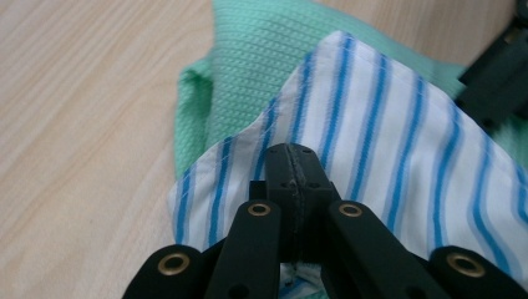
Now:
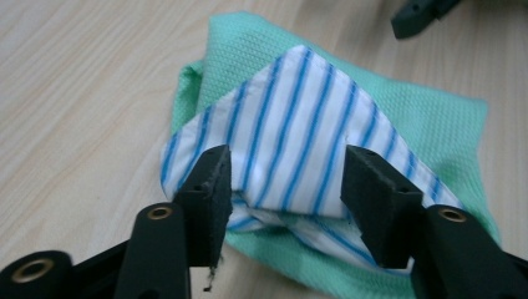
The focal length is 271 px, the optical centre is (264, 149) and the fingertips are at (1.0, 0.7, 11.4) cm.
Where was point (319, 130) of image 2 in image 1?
[375, 151]
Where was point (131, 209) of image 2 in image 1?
[130, 239]
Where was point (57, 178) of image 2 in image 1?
[45, 194]
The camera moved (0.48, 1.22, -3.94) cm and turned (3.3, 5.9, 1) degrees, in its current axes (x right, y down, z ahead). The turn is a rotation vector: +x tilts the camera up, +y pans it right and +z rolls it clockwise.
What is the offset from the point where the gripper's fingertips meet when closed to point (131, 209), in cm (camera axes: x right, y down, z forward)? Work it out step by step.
Same point in image 1: (130, 239)
Lens distortion: small
Without the rotation = (130, 239) rotated by (-3.3, -5.9, -1) degrees = (92, 266)
Shift in y = 266 - 209 = 57 px
Pixels from centre = 266 - 149 = 117 px
Depth = (focal length · move down - pixels from centre · move ahead) / shift = (271 · 1.22 - 117 · (-3.94)) / 57 = (330.62 - (-460.98)) / 57 = 791.6 / 57 = 13.9 cm
Right of the camera = (x - centre x) · depth / focal length = (131 - 264) · 13.9 / 271 = -6.8 cm
Down from the camera = (y - centre y) · depth / focal length = (209 - 149) · 13.9 / 271 = 3.1 cm
From the fingertips = (right, down, depth) - fingertips = (-6.8, 3.1, 13.9) - (1.0, 0.7, 11.4) = (-7.8, 2.4, 2.5) cm
Would the fingertips close on that exact spot? no
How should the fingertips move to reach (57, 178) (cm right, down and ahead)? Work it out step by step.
Same point in image 1: (45, 194)
Lens distortion: small
Without the rotation = (45, 194) rotated by (-3.3, -5.9, -1) degrees = (-8, 220)
Shift in x = -8 - 57 = -65 px
Pixels from centre = -8 - 264 = -272 px
Depth = (focal length · move right - pixels from centre · move ahead) / shift = (271 · 0.48 - (-272) · (-3.94)) / (-65) = (130.08 - 1071.68) / (-65) = -941.6 / (-65) = 14.5 cm
Right of the camera = (x - centre x) · depth / focal length = (57 - 264) · 14.5 / 271 = -11.1 cm
Down from the camera = (y - centre y) · depth / focal length = (178 - 149) · 14.5 / 271 = 1.6 cm
From the fingertips = (right, down, depth) - fingertips = (-11.1, 1.6, 14.5) - (1.0, 0.7, 11.4) = (-12.1, 0.9, 3.1) cm
Would the fingertips close on that exact spot? no
